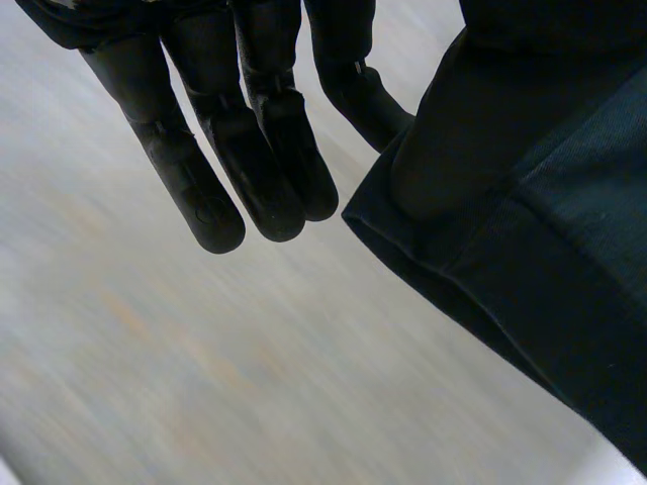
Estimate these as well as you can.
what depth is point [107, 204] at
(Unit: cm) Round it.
47 cm
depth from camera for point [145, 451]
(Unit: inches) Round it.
18 in
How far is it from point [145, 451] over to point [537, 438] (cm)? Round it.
48 cm
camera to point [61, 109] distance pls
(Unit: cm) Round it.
48 cm
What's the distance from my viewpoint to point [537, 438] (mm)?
486 mm
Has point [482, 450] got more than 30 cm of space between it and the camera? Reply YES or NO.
YES
